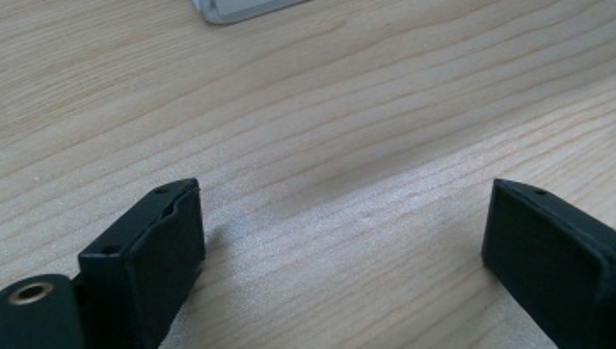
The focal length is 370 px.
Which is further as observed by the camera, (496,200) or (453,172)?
(453,172)

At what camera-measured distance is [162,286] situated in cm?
7.1

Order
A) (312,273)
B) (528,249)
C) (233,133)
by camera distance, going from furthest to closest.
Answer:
1. (233,133)
2. (312,273)
3. (528,249)

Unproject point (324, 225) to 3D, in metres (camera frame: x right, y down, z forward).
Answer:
(0.005, 0.015, 0.108)

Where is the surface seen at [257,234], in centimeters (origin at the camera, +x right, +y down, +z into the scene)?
(-1.5, 1.7, 10.7)

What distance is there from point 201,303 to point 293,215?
35 millimetres

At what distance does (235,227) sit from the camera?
0.355 ft

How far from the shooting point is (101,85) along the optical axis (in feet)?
0.441

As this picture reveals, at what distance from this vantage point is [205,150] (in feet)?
0.397

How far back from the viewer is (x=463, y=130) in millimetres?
124

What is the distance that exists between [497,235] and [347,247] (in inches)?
1.53

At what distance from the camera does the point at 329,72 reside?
13.7 centimetres

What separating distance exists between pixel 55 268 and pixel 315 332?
75 mm

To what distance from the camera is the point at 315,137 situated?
12.3cm

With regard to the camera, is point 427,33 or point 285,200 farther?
point 427,33

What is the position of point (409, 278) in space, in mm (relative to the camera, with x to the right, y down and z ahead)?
(28, 28, 101)

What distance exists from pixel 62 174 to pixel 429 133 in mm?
120

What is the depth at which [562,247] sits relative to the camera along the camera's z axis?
0.217 ft

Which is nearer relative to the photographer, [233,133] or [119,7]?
[233,133]

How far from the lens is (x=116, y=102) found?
0.429 ft

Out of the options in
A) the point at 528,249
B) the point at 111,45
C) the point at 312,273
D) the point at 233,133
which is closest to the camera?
the point at 528,249

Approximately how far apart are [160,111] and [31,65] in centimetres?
5.8

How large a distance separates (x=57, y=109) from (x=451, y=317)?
144mm
